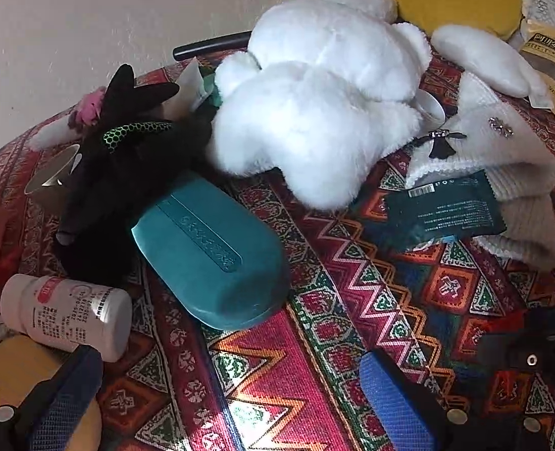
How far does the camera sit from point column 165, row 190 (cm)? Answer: 19.3 cm.
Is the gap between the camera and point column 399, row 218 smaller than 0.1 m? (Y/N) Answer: N.
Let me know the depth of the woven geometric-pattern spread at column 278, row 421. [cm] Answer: 12.8 cm.
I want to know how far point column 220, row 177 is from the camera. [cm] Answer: 23.2 cm.
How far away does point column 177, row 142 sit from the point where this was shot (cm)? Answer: 20.1 cm.
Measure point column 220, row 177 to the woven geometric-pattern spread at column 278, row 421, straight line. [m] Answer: 0.172 m.
